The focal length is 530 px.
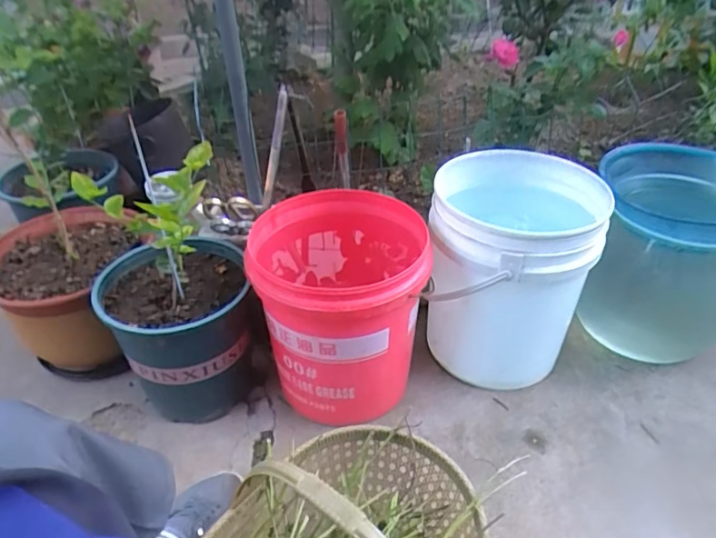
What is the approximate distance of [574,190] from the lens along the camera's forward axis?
0.950 meters

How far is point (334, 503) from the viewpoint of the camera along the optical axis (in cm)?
54.2

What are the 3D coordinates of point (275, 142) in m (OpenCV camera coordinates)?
(-0.154, -0.237, 0.985)

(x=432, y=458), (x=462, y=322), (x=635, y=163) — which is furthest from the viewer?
(x=635, y=163)

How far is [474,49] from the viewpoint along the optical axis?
84.72 inches

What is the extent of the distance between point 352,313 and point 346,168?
40.3 cm

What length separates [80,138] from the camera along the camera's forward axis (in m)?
1.368

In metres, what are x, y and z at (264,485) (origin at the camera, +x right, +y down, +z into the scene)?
(-0.128, 0.297, 0.723)

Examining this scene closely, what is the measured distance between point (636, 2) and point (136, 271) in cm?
239.7

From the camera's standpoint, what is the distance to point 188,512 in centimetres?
76.6

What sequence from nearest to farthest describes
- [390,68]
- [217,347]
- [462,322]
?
1. [217,347]
2. [462,322]
3. [390,68]

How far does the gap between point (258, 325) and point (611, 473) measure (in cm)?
72.9

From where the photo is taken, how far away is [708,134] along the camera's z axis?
144.5 centimetres

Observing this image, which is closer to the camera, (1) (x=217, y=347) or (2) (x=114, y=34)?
(1) (x=217, y=347)

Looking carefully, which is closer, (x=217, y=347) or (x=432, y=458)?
(x=432, y=458)

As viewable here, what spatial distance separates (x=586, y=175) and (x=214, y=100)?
0.998m

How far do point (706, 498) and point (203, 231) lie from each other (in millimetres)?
973

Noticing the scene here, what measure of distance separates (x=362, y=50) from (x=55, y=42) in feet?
2.567

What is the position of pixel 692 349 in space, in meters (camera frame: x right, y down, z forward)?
(0.650, 0.156, 1.023)

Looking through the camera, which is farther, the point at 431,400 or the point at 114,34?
the point at 114,34

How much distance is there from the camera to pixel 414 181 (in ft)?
4.556

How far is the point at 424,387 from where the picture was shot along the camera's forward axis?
103.3cm

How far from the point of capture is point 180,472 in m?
0.895
